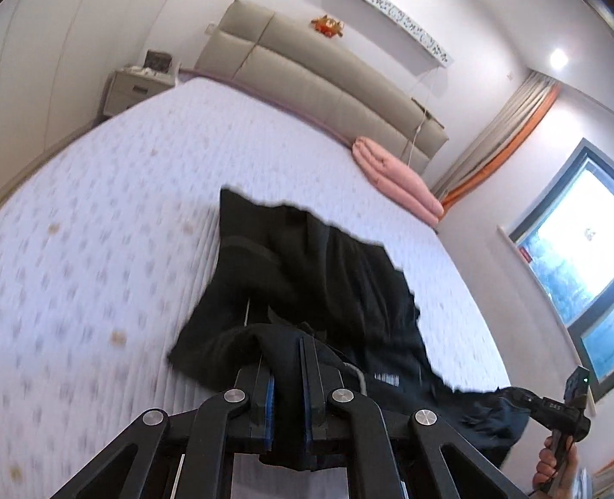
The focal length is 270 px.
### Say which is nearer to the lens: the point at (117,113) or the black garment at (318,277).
The black garment at (318,277).

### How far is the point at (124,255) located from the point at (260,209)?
24.5 centimeters.

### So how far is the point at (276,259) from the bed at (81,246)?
29.4 centimeters.

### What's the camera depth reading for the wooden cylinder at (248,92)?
I don't see any wooden cylinder in this image.

